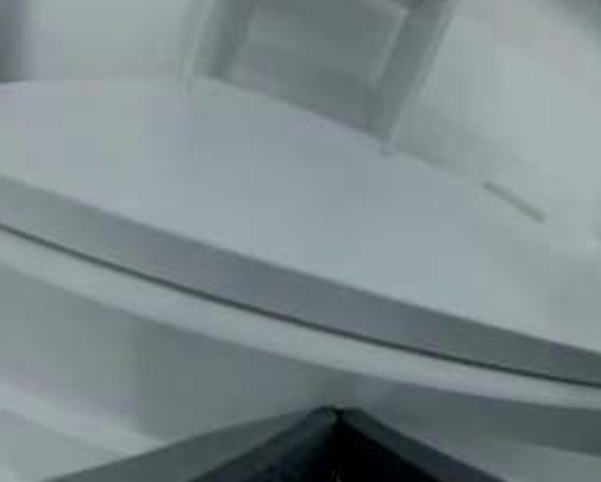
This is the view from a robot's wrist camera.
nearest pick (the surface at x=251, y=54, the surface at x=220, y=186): the surface at x=220, y=186
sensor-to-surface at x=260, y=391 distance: 10.6cm
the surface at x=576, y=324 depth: 12.6cm
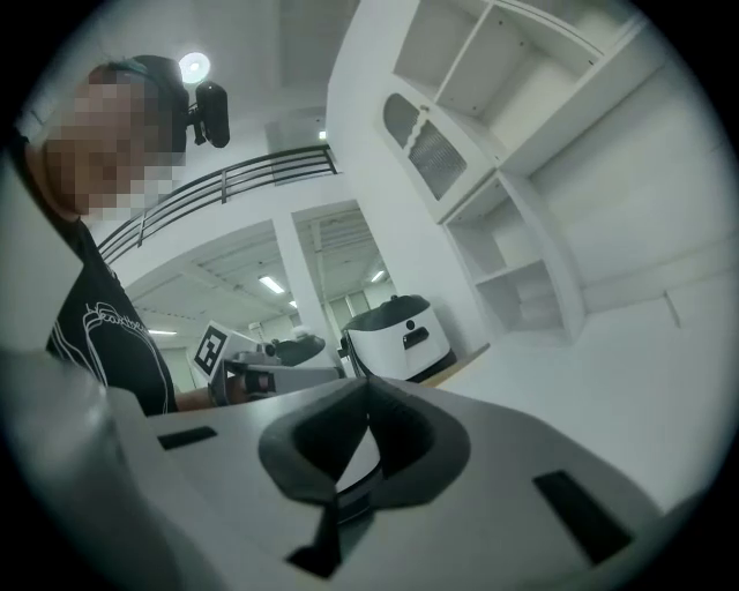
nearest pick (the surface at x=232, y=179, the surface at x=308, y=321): the surface at x=308, y=321
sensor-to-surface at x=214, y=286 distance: 243.7cm
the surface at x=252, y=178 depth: 186.9cm
